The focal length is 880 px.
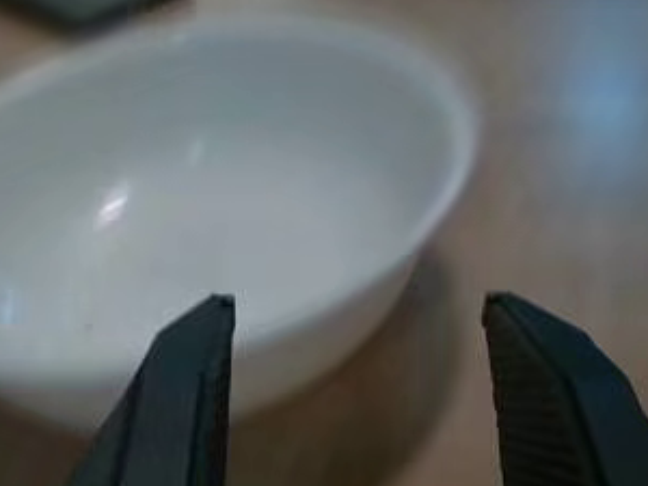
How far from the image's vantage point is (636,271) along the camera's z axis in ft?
0.76

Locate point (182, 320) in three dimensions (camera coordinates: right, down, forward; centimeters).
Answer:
(-1.6, 0.9, 9.6)

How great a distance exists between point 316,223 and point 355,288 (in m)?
0.06

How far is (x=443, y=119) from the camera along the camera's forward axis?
0.24m

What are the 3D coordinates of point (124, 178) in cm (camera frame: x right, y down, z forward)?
(-6.2, -2.0, 27.1)

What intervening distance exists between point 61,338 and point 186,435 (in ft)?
0.54

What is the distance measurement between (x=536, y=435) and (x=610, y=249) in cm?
16.2

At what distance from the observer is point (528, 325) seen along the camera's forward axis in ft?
0.31

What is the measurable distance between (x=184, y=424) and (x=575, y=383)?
36 mm

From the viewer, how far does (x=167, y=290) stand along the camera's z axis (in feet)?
0.80

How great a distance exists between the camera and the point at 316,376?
8.37 inches

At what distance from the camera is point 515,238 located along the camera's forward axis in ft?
0.81

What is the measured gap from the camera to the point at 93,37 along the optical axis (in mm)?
411

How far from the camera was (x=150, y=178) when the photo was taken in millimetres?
272

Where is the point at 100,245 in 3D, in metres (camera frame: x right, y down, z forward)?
(-0.066, 0.001, 0.257)

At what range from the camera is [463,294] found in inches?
9.16
